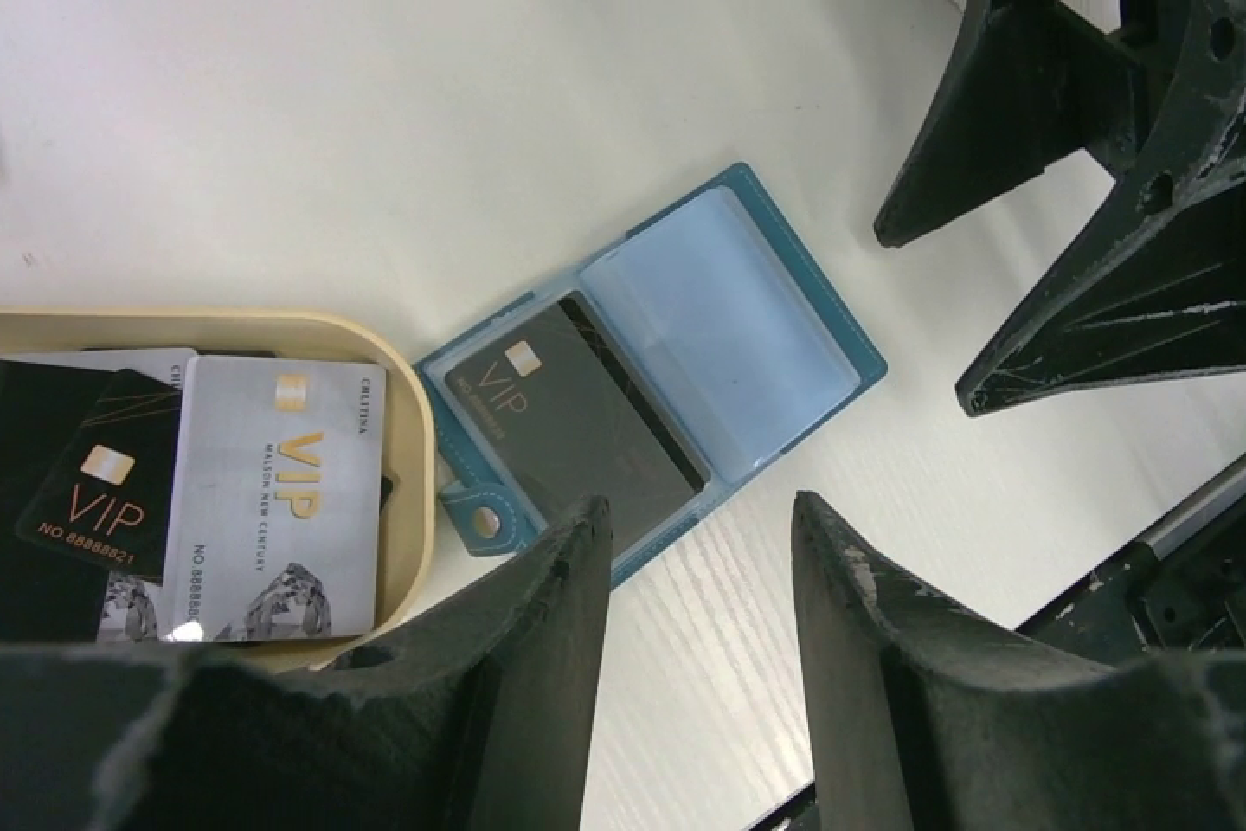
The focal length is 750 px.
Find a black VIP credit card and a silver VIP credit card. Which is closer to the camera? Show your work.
Black VIP credit card: pixel (566, 416), depth: about 26.2 cm
Silver VIP credit card: pixel (277, 492), depth: about 22.7 cm
Depths: 22.7 < 26.2
Answer: silver VIP credit card
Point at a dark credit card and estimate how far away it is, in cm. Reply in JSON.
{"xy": [32, 589], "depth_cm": 20.6}
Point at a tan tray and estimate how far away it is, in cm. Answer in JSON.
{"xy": [2, 328], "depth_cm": 20.8}
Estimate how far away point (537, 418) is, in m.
0.260
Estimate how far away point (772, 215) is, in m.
0.295
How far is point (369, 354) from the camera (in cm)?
23.1
